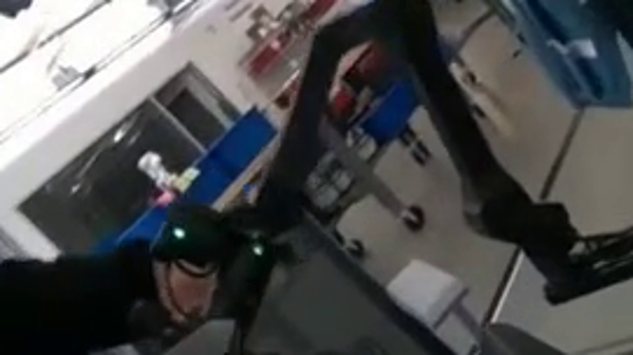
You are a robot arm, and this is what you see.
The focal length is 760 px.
Prompt: Say how far the spot at pixel (x=43, y=145) is from the spot at pixel (x=188, y=117).
(1) 5.5 ft
(2) 3.0 ft
(3) 0.9 ft
(4) 1.6 ft
Response: 2

Prompt: Camera-to-spot at pixel (x=43, y=145) range?
(1) 9.0 ft
(2) 41.5 ft
(3) 24.9 ft
(4) 15.0 ft
Response: 4

Prompt: Check whether the distance from the camera to the spot at pixel (x=412, y=304) exceeds 2.1 ft.
(1) No
(2) Yes
Response: 2

Prompt: camera to the spot at pixel (x=237, y=99) distance pls
(1) 35.1 ft
(2) 7.5 ft
(3) 16.2 ft
(4) 76.0 ft
Response: 3

Prompt: depth check: the spot at pixel (x=568, y=159) vs the spot at pixel (x=50, y=216), which is farther
(1) the spot at pixel (x=50, y=216)
(2) the spot at pixel (x=568, y=159)
Response: 1

Prompt: 10 ft — is the spot at pixel (x=412, y=173) closer than that to the camera?
(1) Yes
(2) No
Response: 2

Prompt: If I'm looking through this camera, how far away is the spot at pixel (x=188, y=117)?
(1) 118.6 ft
(2) 15.9 ft
(3) 60.7 ft
(4) 31.1 ft
Response: 2

